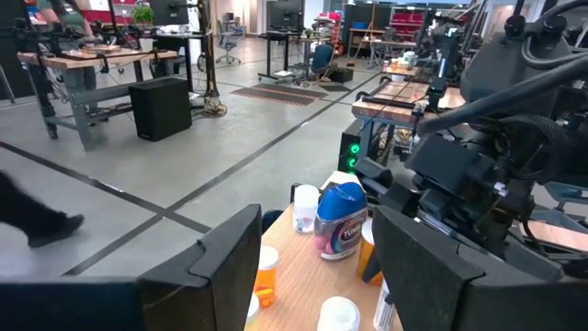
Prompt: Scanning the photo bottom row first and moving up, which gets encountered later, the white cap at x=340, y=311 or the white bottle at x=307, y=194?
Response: the white bottle

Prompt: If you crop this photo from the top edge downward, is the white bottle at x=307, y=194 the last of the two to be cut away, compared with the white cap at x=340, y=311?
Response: no

